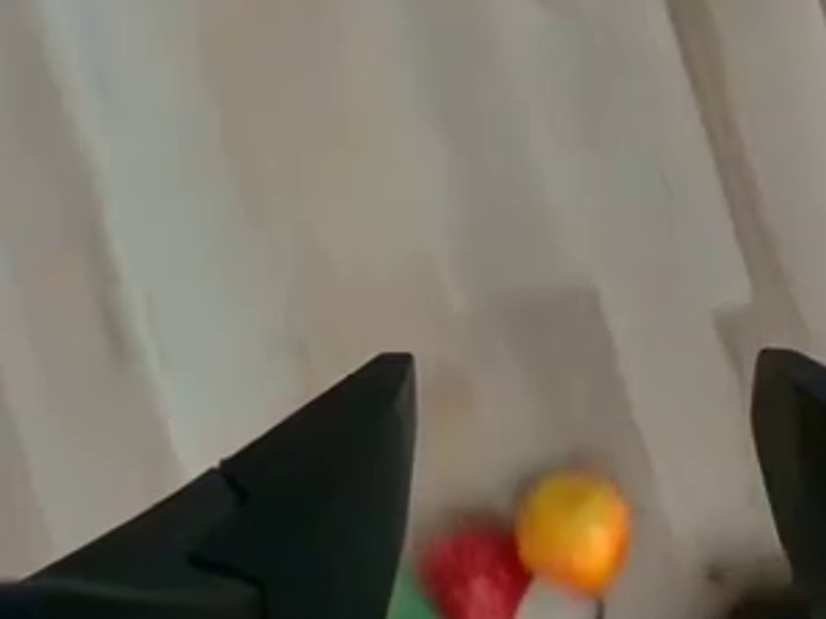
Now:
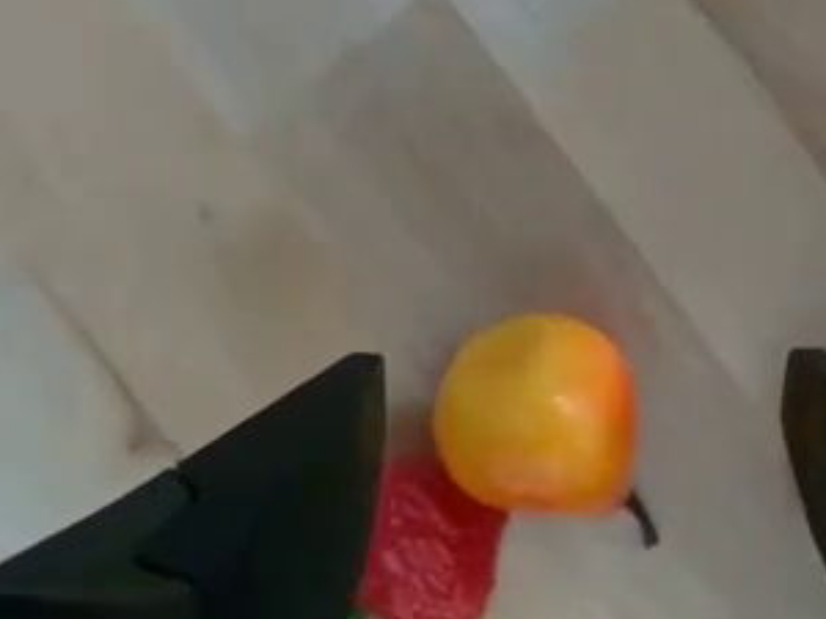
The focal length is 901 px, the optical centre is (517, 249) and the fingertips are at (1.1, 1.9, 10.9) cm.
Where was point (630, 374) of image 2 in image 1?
[630, 530]
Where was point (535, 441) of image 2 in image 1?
[572, 544]
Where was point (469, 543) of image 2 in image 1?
[512, 587]
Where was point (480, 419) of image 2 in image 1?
[546, 526]
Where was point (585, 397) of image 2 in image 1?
[606, 530]
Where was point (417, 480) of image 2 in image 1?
[498, 543]
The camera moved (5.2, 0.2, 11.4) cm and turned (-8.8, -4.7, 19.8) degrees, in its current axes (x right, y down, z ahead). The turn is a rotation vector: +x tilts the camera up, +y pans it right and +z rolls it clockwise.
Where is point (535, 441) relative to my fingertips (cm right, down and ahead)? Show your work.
Same point in image 1: (572, 544)
Lens distortion: small
With the camera's turn undone = (572, 544) rotated by (8.8, 4.7, -19.8) degrees = (714, 355)
Parallax in x = 714 − 535 = 179 px
Pixels from centre = 714 − 517 = 197 px
Depth = (focal length × move right − pixels from centre × move ahead) ÷ parallax = (901 × 5.2 − 197 × 11.4) ÷ 179 = (4685.2 − 2245.8) ÷ 179 = 2439.4 ÷ 179 = 13.6 cm
Right of the camera = (x − centre x) × depth ÷ focal length = (535 − 517) × 13.6 ÷ 901 = 0.3 cm
Down from the camera = (y − centre y) × depth ÷ focal length = (441 − 249) × 13.6 ÷ 901 = 2.9 cm
Offset = (right, down, depth) − fingertips = (0.3, 2.9, 13.6) − (1.1, 1.9, 10.9) = (-0.8, 1.0, 2.7) cm
Would the fingertips close on that exact spot? no
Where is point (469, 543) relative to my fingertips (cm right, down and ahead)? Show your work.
Same point in image 1: (512, 587)
Lens distortion: small
With the camera's turn undone = (512, 587) rotated by (8.8, 4.7, -19.8) degrees = (671, 411)
Parallax in x = 671 − 469 = 202 px
Pixels from centre = 671 − 517 = 154 px
Depth = (focal length × move right − pixels from centre × move ahead) ÷ parallax = (901 × 5.2 − 154 × 11.4) ÷ 202 = (4685.2 − 1755.6) ÷ 202 = 2929.6 ÷ 202 = 14.5 cm
Right of the camera = (x − centre x) × depth ÷ focal length = (469 − 517) × 14.5 ÷ 901 = -0.8 cm
Down from the camera = (y − centre y) × depth ÷ focal length = (543 − 249) × 14.5 ÷ 901 = 4.7 cm
Offset = (right, down, depth) − fingertips = (-0.8, 4.7, 14.5) − (1.1, 1.9, 10.9) = (-1.9, 2.8, 3.6) cm
Would the fingertips close on that exact spot? no
